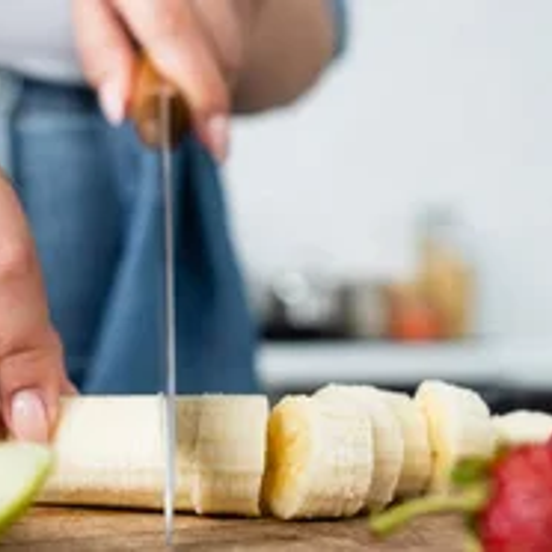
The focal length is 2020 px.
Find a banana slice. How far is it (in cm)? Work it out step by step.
Location: (138, 455)
Opposite edges: (54, 452), (265, 452)
Size in pixels = 265 - 54 = 211 px
Physical size ≈ 5.6 cm
Distance = focal length × physical size / size in pixels = 2020 × 5.6 / 211 = 53.6 cm
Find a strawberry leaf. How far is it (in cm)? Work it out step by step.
Location: (431, 506)
Opposite edges: (369, 523), (488, 491)
Size in pixels = √((488 - 369)² + (523 - 491)²) = 123 px
Physical size ≈ 2.4 cm
Distance = focal length × physical size / size in pixels = 2020 × 2.4 / 123 = 39.4 cm
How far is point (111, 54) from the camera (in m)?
0.67
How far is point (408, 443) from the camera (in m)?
0.57
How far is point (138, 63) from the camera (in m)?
0.67
